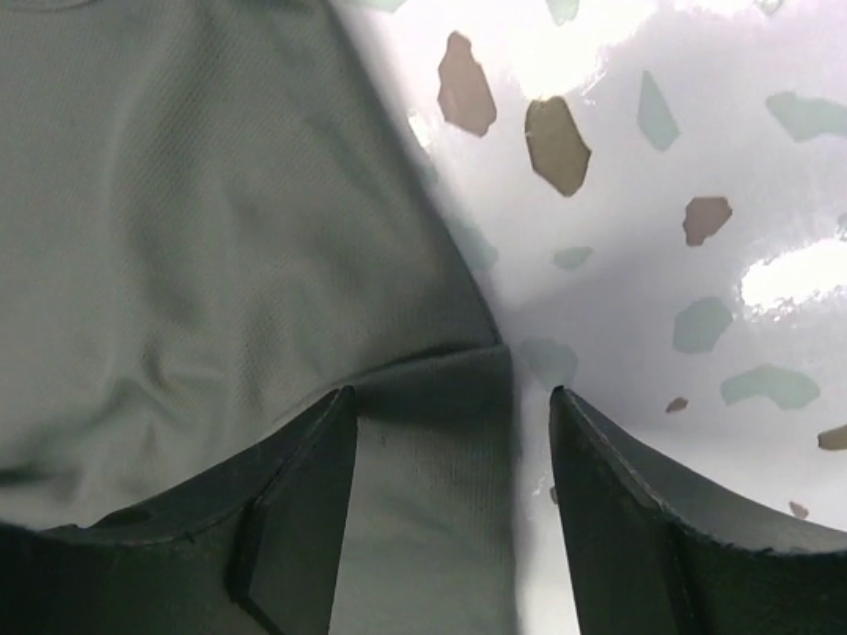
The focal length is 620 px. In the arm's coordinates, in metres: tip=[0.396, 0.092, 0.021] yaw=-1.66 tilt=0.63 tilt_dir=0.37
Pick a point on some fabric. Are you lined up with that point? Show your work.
Fabric: pixel (195, 239)
Going straight down, the gripper lands at: (457, 399)
Gap right in the picture ≈ -0.072 m
Gap up in the picture ≈ 0.037 m
Picture right, in the arm's axes = (cos(yaw), sin(yaw)) = (cos(-1.66), sin(-1.66)) = (-0.089, -0.996)
Picture up, in the arm's axes = (-sin(yaw), cos(yaw)) = (0.996, -0.089)
Move = gap right × picture right + gap up × picture up = -0.072 × (-0.089, -0.996) + 0.037 × (0.996, -0.089) = (0.043, 0.068) m
New position = tip + move = (0.396, 0.092) + (0.043, 0.068) = (0.439, 0.160) m
Length of the move = √(0.043² + 0.068²) = 0.080 m
Lined up (within 0.02 m)? 0.080 ≥ 0.02, so no
